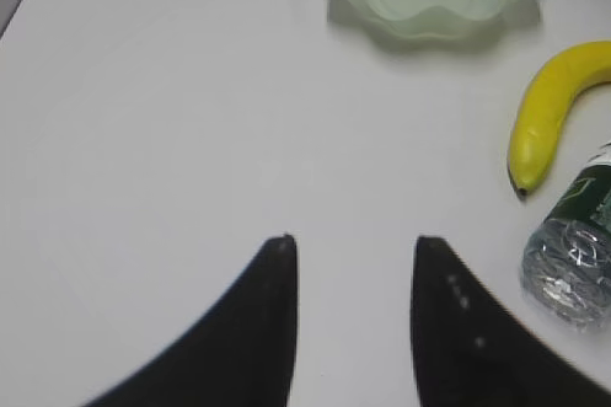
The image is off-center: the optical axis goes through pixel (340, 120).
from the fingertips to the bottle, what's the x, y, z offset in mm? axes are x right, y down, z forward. (136, 46, 224)
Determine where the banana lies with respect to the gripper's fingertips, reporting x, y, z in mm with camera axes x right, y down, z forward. (198, -74, 363)
